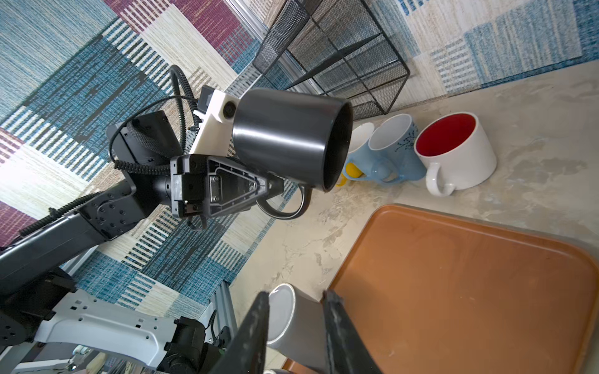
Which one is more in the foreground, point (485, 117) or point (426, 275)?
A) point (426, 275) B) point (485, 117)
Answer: A
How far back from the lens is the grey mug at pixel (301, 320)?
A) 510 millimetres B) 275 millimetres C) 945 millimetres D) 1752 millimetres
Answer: B
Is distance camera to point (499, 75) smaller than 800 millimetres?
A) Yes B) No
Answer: A
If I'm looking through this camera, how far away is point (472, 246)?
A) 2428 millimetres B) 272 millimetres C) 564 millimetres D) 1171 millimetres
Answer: B
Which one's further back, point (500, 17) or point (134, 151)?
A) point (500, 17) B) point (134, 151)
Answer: A
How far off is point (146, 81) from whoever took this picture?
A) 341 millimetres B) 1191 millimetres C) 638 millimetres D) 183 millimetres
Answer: C
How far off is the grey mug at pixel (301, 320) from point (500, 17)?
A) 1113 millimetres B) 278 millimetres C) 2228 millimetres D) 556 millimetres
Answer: D
